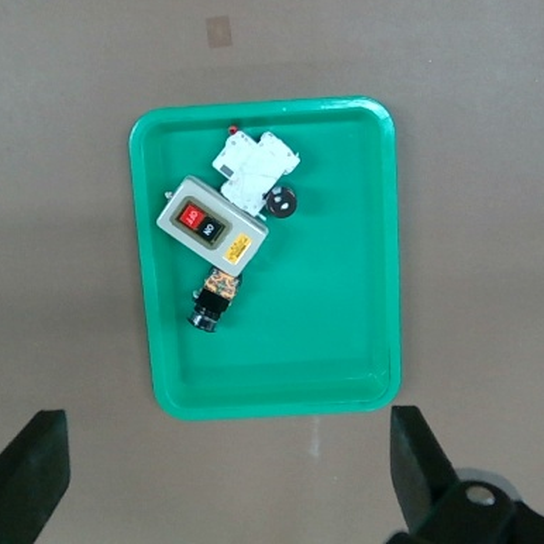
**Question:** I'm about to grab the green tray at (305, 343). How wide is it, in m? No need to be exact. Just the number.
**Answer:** 0.26

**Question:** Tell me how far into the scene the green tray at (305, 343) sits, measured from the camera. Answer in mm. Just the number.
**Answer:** 600

